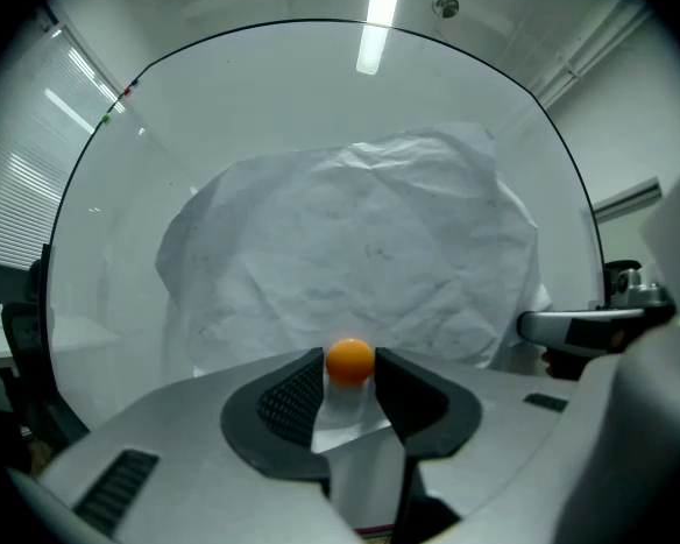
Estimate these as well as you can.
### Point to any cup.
I don't see the cup anywhere in the frame.

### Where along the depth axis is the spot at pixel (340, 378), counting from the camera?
10.2 centimetres

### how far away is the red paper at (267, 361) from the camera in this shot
I can't spot any red paper.

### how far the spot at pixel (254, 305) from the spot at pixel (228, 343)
3.2 centimetres

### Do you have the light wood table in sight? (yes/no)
no

